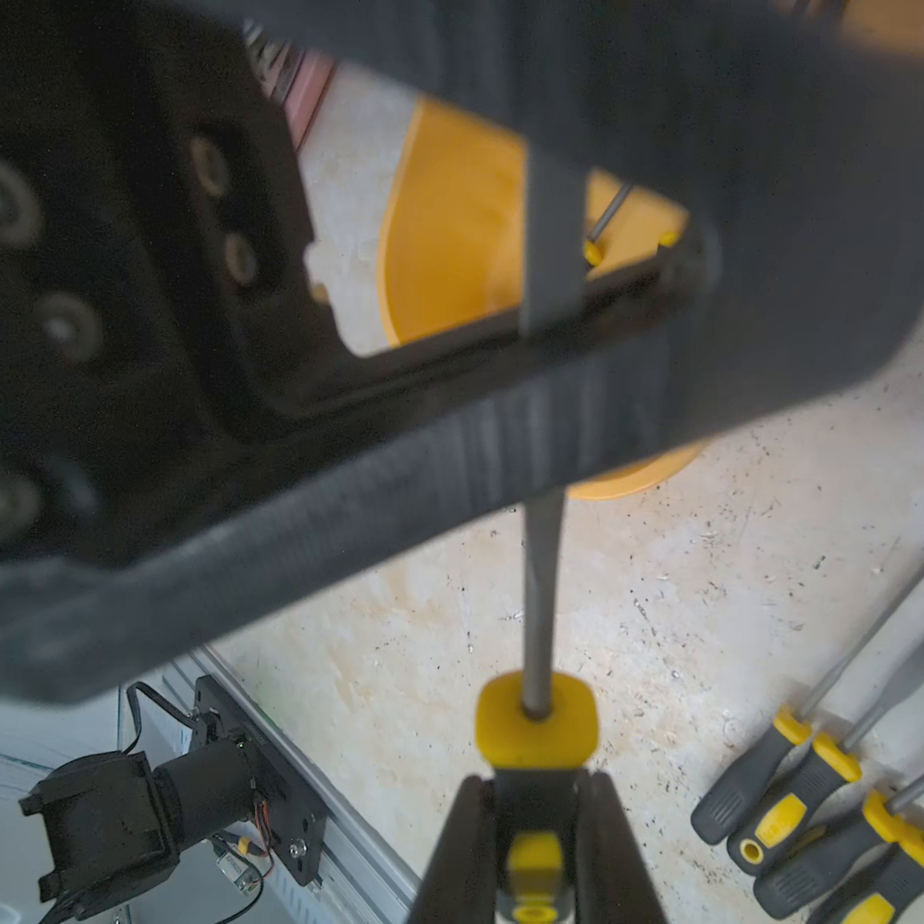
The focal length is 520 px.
gripper-frame offset to the black-and-yellow handle at pixel (x=763, y=838)? In centimetres, please. You'd move 8.4 cm to the right, 10.9 cm down and 5.6 cm forward.
